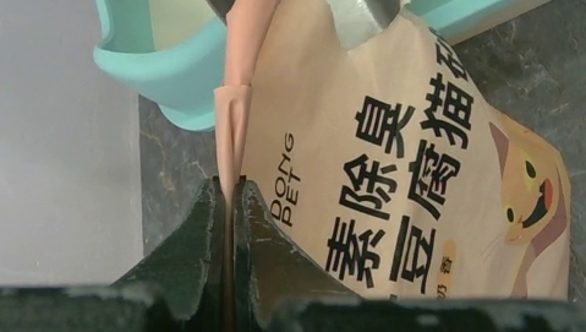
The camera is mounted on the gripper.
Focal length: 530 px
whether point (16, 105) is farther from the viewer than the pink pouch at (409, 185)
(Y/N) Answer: Y
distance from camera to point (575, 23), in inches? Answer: 13.8 inches.
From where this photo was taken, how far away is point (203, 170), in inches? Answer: Roughly 22.5 inches.
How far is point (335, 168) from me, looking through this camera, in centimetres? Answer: The depth is 19.7 centimetres.
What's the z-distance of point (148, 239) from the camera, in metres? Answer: That's 0.628 metres.
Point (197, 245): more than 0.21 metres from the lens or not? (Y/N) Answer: N
